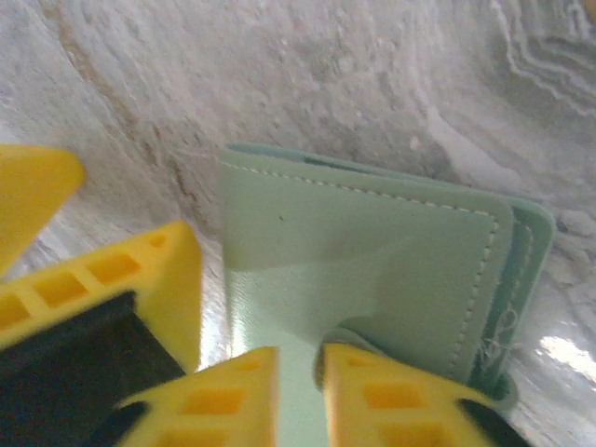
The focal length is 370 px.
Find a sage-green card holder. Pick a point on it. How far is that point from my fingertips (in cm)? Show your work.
Where the fingertips would meet: at (303, 361), depth ≈ 9.3 cm
Sage-green card holder: at (419, 265), depth ≈ 7.4 cm
Forward = object depth − fingertip depth = 7.4 − 9.3 = -1.9 cm
Right of the fingertips ≈ 2.3 cm
Down from the fingertips ≈ -2.7 cm
Straight-line distance = √(forward² + right² + down²) = √((-1.9)² + 2.3² + (-2.7)²) = 4.0 cm
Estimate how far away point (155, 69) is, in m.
0.12
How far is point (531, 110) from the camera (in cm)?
6.9
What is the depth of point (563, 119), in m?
0.07
